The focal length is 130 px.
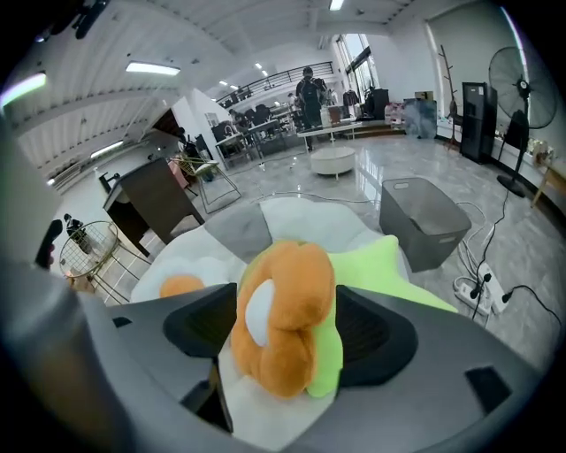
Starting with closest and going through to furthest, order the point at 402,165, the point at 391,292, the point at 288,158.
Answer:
the point at 391,292
the point at 402,165
the point at 288,158

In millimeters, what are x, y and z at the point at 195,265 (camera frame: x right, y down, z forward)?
(-298, 147, 393)

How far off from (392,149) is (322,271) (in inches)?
86.90

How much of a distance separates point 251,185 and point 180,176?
1458 mm

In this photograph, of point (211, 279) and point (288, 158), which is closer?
point (211, 279)

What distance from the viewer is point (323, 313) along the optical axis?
132 mm

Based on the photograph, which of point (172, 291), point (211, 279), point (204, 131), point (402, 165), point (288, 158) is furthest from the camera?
point (204, 131)

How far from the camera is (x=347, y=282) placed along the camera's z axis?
0.642ft

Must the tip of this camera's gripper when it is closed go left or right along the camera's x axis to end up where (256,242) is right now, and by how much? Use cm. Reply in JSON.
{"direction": "left", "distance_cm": 10.5}

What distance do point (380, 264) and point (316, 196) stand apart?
85.2 cm

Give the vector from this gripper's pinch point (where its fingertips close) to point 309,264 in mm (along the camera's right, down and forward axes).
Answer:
(42, 4, 66)

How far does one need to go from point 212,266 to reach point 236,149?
149.32 inches

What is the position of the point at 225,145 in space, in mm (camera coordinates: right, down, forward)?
(-1565, -2081, 3154)

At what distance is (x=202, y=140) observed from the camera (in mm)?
3172

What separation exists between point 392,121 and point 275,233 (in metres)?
3.731

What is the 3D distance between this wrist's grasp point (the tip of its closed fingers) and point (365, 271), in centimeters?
18.1

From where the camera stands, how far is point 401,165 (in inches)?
40.97

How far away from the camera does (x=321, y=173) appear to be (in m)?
1.194

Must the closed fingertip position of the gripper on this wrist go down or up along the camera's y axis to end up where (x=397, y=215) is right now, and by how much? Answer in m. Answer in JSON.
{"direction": "up", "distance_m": 0.079}

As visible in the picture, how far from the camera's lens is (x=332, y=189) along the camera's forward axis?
1024 mm

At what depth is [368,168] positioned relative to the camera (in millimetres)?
1154

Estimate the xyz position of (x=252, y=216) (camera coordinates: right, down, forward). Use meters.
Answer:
(-0.141, -0.028, 0.589)

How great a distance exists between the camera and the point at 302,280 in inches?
6.37

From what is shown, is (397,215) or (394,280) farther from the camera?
(397,215)

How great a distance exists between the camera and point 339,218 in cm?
45.5

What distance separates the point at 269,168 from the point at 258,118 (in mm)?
1904

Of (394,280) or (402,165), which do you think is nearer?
(394,280)
